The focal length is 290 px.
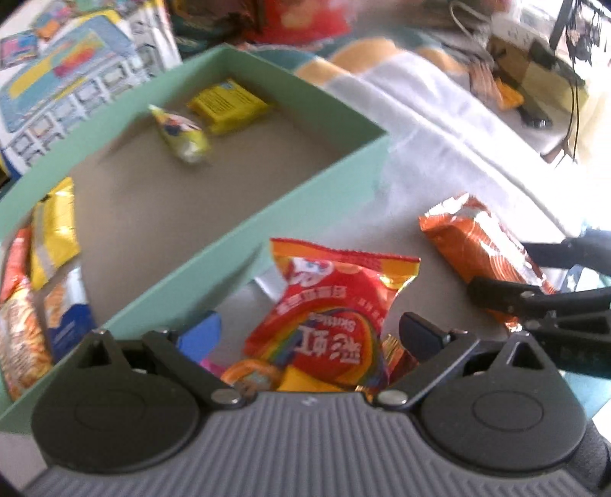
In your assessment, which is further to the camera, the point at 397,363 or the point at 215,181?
the point at 215,181

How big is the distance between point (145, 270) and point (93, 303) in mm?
57

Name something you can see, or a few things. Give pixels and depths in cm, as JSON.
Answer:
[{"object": "red candy bag", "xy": [332, 313], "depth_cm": 14.4}, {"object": "green box", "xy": [236, 236], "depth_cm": 13.8}]

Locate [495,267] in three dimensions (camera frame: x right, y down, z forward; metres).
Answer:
(0.119, 0.014, 0.153)

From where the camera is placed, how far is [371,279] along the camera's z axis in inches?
5.66

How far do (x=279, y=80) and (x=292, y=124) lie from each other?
0.04m

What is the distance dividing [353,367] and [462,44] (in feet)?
2.29

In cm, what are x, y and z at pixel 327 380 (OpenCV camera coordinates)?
(1.0, 6.9, 13.4)

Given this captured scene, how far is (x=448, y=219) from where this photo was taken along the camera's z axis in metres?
0.17

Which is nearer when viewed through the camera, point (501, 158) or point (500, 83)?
point (501, 158)

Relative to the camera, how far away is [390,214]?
204 millimetres

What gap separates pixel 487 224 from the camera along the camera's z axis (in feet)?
0.55

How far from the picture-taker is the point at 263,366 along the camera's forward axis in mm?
142

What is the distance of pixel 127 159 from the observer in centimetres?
24.5

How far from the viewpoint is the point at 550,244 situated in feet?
0.50

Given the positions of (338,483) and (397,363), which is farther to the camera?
(397,363)

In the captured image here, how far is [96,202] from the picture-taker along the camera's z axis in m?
0.22

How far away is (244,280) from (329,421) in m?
0.13
